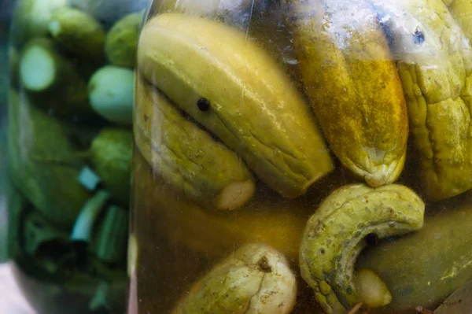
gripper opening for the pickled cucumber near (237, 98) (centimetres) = 3.8
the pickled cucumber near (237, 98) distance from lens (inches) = 14.7
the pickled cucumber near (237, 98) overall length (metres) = 0.095
